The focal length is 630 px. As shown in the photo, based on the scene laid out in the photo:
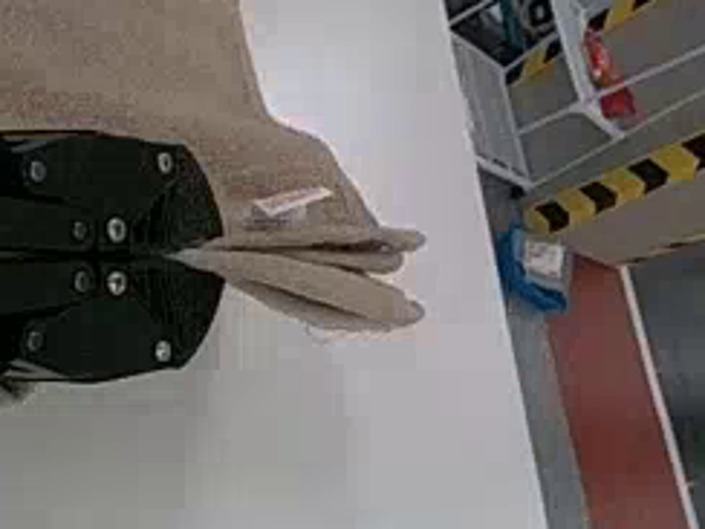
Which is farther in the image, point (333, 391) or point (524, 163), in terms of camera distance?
point (524, 163)

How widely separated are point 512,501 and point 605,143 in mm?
1919

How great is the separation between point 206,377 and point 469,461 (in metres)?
0.181

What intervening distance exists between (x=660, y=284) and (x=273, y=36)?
336.9cm

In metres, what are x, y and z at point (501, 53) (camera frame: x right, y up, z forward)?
(0.623, 0.883, 2.547)

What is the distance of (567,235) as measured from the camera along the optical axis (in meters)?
2.359

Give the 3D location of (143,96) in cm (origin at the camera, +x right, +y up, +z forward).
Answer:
(-8.9, 7.3, 28.3)

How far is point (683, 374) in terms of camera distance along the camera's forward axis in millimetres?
3027

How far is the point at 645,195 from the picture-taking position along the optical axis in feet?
6.629

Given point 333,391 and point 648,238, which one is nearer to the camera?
point 333,391

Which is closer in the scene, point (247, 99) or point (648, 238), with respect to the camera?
point (247, 99)

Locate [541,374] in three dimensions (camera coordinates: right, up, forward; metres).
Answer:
(0.633, -0.368, 2.038)

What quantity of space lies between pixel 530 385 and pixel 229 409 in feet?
5.954

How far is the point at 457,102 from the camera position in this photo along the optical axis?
1.717ft

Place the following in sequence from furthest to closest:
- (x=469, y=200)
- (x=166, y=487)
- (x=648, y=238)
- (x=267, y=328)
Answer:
(x=648, y=238)
(x=469, y=200)
(x=267, y=328)
(x=166, y=487)

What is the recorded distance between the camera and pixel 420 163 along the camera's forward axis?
45.7 centimetres

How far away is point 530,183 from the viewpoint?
2256 millimetres

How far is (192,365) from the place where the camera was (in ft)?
0.931

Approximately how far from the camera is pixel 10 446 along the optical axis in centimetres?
22.9

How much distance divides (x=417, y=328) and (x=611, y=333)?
8.007 feet

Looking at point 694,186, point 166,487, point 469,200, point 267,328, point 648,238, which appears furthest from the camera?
point 648,238

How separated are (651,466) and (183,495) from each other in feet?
8.530

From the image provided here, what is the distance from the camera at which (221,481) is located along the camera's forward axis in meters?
0.274
